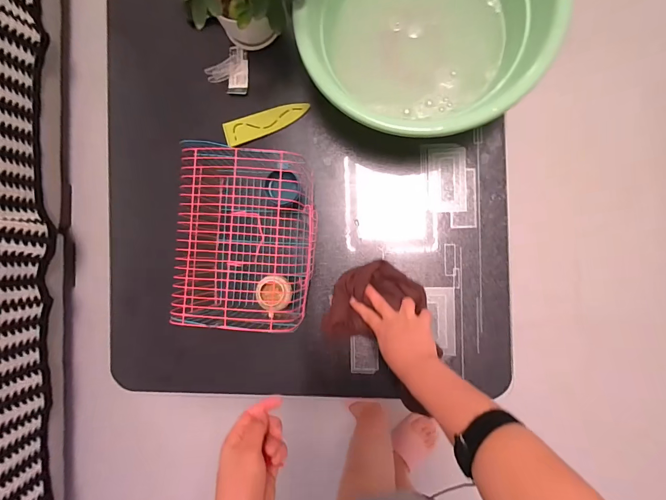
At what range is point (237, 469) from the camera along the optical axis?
13.30 inches

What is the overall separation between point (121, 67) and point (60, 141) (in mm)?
612

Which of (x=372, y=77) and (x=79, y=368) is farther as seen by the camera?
(x=79, y=368)

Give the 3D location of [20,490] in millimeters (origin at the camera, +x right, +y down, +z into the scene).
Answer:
(-791, 607, 850)

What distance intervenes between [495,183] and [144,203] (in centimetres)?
62.7

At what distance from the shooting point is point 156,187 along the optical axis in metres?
0.66

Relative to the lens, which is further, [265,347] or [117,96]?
[265,347]

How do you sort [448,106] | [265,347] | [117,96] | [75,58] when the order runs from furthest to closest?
[75,58] → [265,347] → [117,96] → [448,106]

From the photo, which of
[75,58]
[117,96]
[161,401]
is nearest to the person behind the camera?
[117,96]

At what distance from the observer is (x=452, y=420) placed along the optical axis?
0.37m

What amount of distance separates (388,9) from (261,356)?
71.3 centimetres

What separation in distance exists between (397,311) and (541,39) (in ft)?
1.36

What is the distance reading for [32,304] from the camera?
2.922 ft

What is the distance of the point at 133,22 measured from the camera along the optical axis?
0.61 m

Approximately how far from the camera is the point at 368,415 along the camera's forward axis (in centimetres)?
90.1

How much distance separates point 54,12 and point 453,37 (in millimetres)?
1180

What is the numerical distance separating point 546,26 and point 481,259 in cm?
32.8

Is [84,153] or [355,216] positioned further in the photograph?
[84,153]

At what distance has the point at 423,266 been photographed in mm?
575

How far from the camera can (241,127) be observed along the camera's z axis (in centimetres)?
59.3

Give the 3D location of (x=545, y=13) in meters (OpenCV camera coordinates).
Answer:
(0.277, -0.309, 0.456)

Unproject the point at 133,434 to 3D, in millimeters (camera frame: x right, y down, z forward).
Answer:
(-772, 713, 1311)

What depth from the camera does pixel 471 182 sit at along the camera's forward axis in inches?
22.34
